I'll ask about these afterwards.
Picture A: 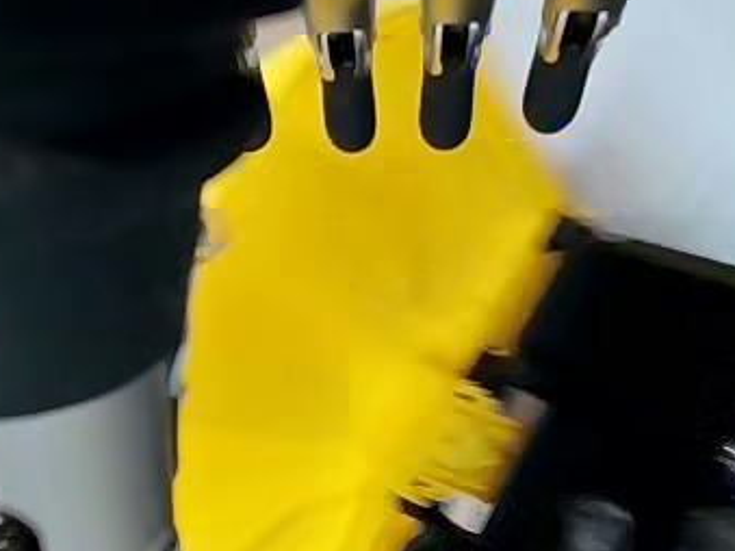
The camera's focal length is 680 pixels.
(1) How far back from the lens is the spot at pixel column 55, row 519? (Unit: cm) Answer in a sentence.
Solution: The depth is 7.3 centimeters.
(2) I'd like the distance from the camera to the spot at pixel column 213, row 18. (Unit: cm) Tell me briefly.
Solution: About 5.7 centimeters.
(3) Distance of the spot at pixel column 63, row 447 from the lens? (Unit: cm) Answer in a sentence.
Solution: That's 6.8 centimeters.
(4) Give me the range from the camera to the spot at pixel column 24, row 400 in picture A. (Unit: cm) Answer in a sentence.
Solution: It's about 6.3 centimeters away.
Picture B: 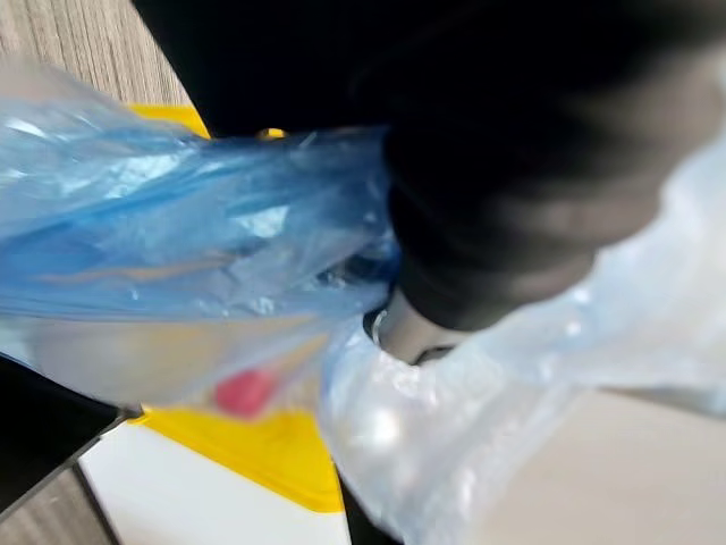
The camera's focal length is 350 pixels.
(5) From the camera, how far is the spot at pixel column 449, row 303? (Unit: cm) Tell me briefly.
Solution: 6.8 centimeters.
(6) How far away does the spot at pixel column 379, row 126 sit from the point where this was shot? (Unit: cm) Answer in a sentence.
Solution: Its depth is about 7.5 centimeters.
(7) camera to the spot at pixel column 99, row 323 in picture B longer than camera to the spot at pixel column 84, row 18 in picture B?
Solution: No
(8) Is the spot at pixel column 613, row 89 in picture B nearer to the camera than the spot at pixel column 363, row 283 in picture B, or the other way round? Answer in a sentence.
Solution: Pretty sure it's the spot at pixel column 613, row 89 in picture B.
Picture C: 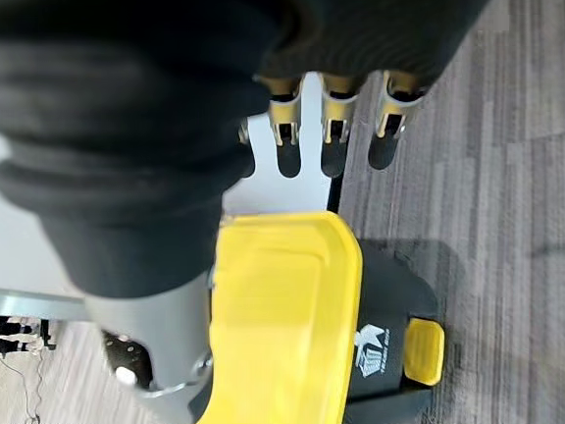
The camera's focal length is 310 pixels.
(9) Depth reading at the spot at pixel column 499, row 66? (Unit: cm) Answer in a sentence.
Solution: Its depth is about 72.7 centimeters.
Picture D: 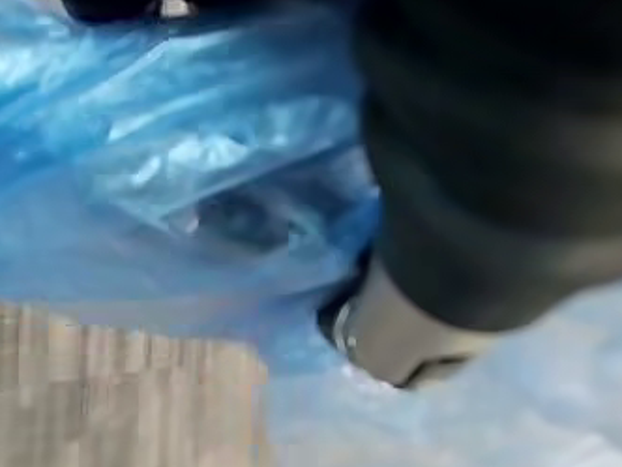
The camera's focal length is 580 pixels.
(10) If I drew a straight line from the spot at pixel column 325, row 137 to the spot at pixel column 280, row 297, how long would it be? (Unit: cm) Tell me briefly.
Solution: Straight line: 3.3 centimeters.
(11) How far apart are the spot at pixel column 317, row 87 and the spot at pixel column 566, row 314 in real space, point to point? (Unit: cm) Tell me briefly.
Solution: Best guess: 10.4 centimeters.
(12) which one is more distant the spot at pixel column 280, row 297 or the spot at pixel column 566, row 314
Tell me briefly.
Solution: Probably the spot at pixel column 566, row 314.
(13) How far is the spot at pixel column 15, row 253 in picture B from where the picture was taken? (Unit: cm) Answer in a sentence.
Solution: The spot at pixel column 15, row 253 in picture B sits about 10.9 centimeters away.
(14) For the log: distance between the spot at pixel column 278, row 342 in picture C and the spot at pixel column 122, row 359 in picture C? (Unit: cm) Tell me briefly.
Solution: Just about 32.1 centimeters.
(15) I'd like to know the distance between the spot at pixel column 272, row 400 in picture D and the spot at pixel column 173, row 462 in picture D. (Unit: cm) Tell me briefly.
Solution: Approximately 69.5 centimeters.
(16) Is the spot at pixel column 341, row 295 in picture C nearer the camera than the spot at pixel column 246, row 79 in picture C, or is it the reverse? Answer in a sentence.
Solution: It's the spot at pixel column 246, row 79 in picture C.
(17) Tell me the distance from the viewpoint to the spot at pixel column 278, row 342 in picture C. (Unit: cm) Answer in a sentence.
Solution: Its depth is about 36.6 centimeters.
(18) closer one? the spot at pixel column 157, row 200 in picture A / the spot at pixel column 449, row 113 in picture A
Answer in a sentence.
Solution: It's the spot at pixel column 157, row 200 in picture A.
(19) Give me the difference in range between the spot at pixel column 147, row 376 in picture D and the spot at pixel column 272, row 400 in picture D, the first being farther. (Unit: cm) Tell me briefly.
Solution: Estimated 58.7 centimeters.
